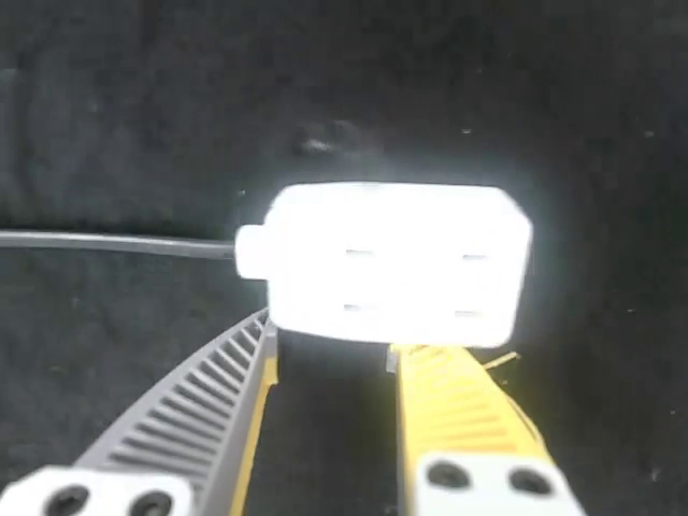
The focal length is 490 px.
- farther from camera: pixel 524,497 than pixel 413,232? Return a boolean.
- false
- Quick one: pixel 19,176 nearer the lens than the white outlet socket at 392,263? Return a boolean.
- false
- What's the range from the camera to pixel 327,62?
- The photo places pixel 327,62 at a depth of 12.3 centimeters.
- What's the length of the vector from pixel 19,176 to the white outlet socket at 392,263?
- The distance separating pixel 19,176 and the white outlet socket at 392,263 is roughly 9.5 centimeters.
